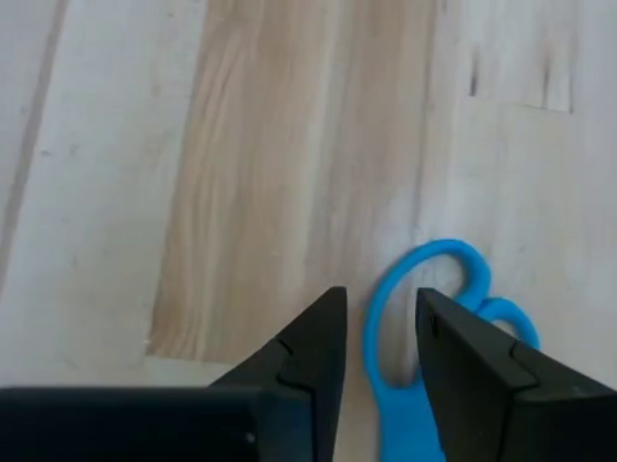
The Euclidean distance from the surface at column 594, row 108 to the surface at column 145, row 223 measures 16 cm.
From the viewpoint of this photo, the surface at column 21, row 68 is 14 cm away.
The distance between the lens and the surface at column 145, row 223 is 13 cm.
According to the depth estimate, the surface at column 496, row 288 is 13 cm from the camera.
